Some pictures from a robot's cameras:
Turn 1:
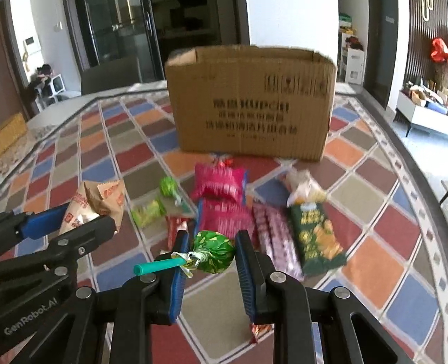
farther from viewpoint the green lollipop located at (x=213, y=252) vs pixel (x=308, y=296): the green lollipop located at (x=213, y=252)
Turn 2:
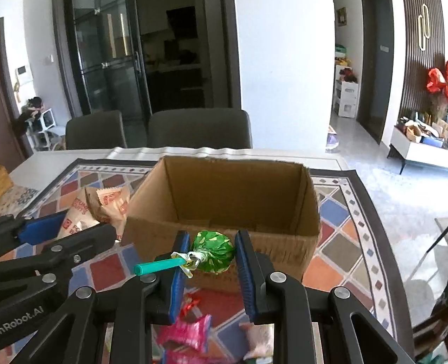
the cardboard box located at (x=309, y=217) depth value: 259 mm
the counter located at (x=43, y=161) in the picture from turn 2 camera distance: 756 mm
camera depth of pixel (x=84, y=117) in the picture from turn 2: 847 mm
